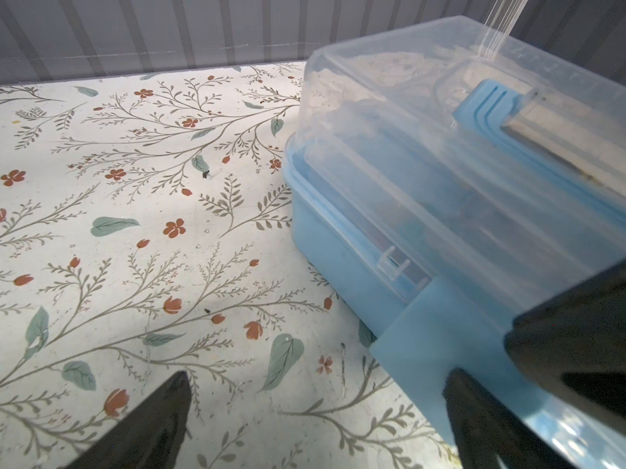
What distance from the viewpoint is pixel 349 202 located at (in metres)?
0.130

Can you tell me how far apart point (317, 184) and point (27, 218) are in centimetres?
22.3

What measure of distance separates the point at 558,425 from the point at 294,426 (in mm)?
116

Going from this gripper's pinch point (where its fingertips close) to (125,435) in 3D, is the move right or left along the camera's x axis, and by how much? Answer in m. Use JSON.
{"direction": "left", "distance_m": 0.048}

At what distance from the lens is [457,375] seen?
0.088 m

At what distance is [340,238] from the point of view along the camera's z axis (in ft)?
0.446

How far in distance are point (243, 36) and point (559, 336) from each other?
1.520 ft

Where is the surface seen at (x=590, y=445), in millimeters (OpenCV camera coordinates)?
(91, 64, 84)

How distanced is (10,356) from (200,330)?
100 millimetres

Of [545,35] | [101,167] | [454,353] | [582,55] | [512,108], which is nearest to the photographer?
[454,353]

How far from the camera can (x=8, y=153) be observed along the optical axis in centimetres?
23.4

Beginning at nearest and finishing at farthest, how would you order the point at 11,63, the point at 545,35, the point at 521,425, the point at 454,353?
the point at 521,425 < the point at 454,353 < the point at 11,63 < the point at 545,35

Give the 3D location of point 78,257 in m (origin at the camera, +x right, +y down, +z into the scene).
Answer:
(-0.163, 0.015, 0.188)

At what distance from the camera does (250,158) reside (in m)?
0.263

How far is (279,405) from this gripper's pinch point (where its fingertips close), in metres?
0.071

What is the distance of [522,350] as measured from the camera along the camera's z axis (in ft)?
0.236

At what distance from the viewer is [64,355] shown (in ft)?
0.504

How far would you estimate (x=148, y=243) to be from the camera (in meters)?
0.199

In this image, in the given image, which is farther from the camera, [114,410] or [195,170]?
[195,170]

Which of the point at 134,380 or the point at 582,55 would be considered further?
the point at 582,55

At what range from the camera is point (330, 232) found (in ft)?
0.488

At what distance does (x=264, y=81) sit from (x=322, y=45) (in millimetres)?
160

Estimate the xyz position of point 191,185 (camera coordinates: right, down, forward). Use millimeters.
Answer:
(-107, -41, 236)

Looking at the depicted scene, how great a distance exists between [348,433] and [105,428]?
12.7 cm

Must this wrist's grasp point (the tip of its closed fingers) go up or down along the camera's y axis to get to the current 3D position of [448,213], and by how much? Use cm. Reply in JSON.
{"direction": "up", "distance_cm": 5.8}

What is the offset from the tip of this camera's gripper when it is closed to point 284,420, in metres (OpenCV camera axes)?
(-0.017, 0.045, 0.052)

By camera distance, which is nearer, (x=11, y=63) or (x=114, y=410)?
(x=114, y=410)
